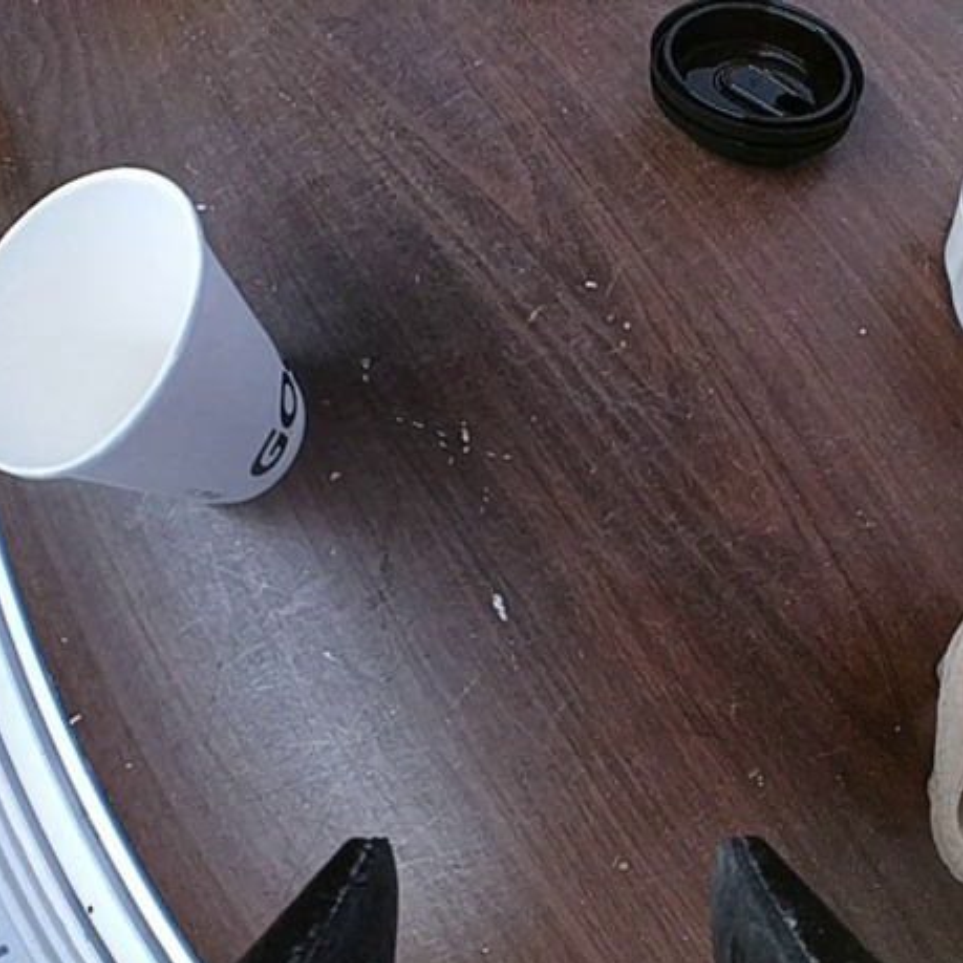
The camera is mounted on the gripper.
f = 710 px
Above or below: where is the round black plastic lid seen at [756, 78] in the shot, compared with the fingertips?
above
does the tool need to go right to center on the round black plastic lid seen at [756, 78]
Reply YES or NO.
YES
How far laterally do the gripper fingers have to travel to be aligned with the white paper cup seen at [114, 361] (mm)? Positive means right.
-107
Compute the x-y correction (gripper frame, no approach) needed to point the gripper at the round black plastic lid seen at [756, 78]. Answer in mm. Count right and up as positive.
(90, 148)
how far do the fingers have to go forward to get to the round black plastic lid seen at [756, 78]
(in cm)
25.1
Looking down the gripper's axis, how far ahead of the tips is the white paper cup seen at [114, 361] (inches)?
3.5
